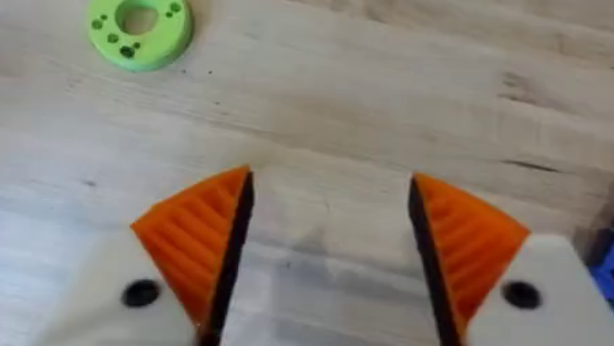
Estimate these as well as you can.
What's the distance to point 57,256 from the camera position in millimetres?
419 mm
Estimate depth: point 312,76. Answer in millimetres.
457 mm
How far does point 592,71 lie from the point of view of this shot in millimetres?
467 mm
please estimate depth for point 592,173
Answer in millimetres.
447 mm
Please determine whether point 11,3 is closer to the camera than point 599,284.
No
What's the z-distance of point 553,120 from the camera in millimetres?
456 mm
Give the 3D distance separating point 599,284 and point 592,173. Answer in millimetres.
108 mm
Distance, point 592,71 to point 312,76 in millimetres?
268 mm
